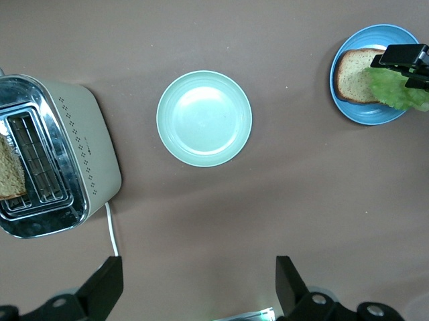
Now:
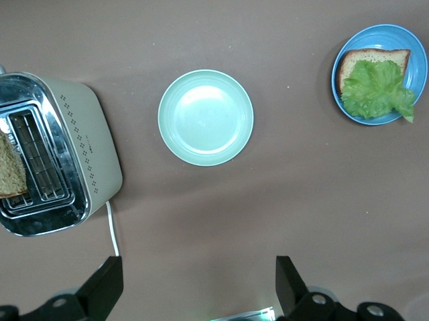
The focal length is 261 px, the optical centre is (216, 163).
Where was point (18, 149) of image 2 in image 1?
[16, 151]
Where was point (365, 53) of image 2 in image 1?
[363, 53]
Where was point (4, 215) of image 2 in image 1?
[3, 217]
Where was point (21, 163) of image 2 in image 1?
[19, 165]
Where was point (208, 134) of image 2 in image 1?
[206, 135]
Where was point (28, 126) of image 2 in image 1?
[26, 128]
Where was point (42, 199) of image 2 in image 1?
[41, 201]
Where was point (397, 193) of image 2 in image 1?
[396, 193]
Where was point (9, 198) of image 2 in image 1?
[7, 200]
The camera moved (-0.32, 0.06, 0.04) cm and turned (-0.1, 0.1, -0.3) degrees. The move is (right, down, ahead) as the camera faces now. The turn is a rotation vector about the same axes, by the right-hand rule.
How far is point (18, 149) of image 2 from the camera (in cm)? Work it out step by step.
Match in image 1: (16, 151)
Lens distortion: small
Without the rotation = (16, 151) rotated by (0.1, -0.1, 0.3) degrees = (15, 149)
Shift in x = 15 - 18 = -3 px, too small to triangulate
Depth ~ 38.7 cm
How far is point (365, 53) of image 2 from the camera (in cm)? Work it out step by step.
Match in image 1: (363, 53)
Lens distortion: small
Without the rotation = (363, 53) rotated by (0.1, -0.1, 0.3) degrees = (363, 53)
Shift in x = 363 - 365 = -2 px, too small to triangulate
Depth ~ 52.1 cm
